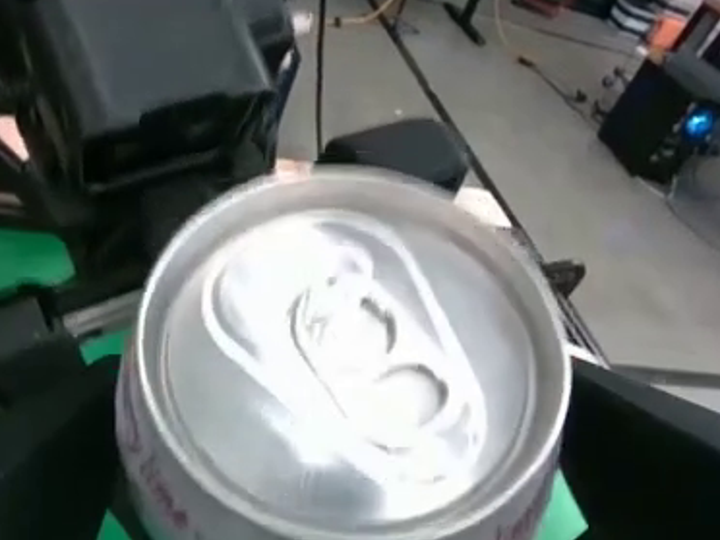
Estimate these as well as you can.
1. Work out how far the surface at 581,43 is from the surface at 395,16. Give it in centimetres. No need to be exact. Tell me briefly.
Close to 150cm.
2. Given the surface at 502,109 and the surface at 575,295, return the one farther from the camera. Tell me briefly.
The farther one is the surface at 502,109.
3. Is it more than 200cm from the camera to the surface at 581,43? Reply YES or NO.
YES
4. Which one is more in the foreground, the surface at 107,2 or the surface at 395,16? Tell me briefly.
the surface at 107,2
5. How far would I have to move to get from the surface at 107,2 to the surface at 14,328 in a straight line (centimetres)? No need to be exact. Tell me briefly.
Estimated: 8cm.
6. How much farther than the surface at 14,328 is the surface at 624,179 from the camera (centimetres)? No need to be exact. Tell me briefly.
By about 310cm.
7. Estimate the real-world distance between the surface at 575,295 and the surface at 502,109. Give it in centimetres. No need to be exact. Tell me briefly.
I get 148cm.
